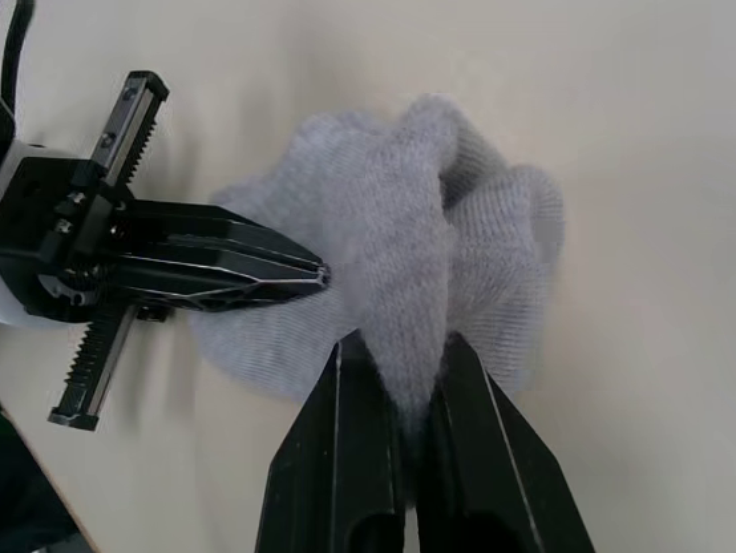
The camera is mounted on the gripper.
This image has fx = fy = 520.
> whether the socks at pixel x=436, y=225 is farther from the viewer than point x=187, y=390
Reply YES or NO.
NO
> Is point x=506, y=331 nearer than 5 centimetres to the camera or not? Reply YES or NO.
NO
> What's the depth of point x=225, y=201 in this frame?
17.3 centimetres
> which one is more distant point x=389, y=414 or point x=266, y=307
point x=266, y=307
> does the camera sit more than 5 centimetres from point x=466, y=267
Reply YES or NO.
YES
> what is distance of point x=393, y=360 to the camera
7.0 centimetres
